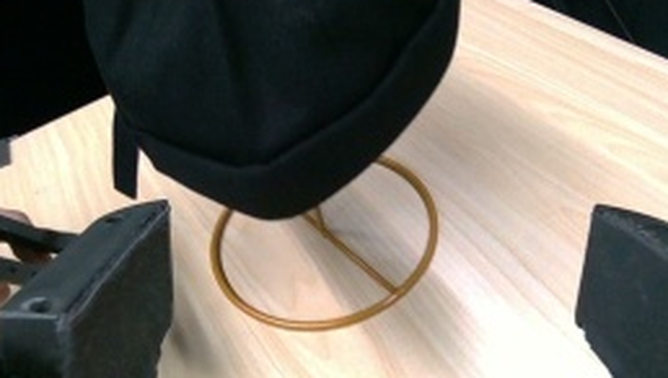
[request] How do the spot at pixel (645, 68) and the spot at pixel (645, 270) compare, which is closer to the camera?
a: the spot at pixel (645, 270) b: the spot at pixel (645, 68)
[reply] a: the spot at pixel (645, 270)
[request] What is the depth value of the spot at pixel (286, 58)?
a: 0.092 m b: 0.199 m c: 0.431 m d: 0.043 m
[reply] b: 0.199 m
[request] How far does the spot at pixel (314, 128) lie from the point of view of this shot?
a: 0.208 m b: 0.123 m c: 0.073 m
[reply] a: 0.208 m
[request] how far away is the spot at pixel (314, 128) from the spot at pixel (645, 270)
a: 0.141 m b: 0.068 m
[reply] a: 0.141 m
[request] Estimate the extra distance from the camera to the spot at pixel (374, 345) compared with the spot at pixel (653, 299).
a: 0.173 m b: 0.350 m c: 0.246 m
[reply] c: 0.246 m
[request] From this vantage point, how far off is the spot at pixel (441, 151)?
a: 0.936 m b: 0.634 m c: 1.381 m d: 0.429 m
[reply] d: 0.429 m
